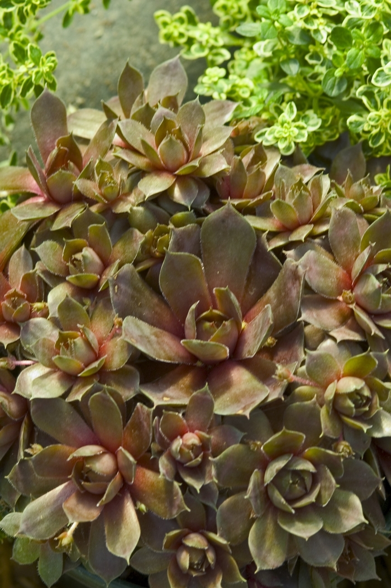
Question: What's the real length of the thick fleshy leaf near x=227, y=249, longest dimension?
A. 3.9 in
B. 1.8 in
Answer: B.

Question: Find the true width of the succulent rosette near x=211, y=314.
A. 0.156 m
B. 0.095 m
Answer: B.

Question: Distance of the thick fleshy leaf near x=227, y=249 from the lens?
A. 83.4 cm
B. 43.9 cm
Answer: B.

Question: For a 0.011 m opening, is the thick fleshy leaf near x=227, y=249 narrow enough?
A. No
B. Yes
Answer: A.

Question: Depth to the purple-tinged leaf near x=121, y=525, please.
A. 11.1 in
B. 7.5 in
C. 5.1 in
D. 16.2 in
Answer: D.

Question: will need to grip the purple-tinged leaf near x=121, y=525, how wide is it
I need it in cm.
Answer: 1.6 cm

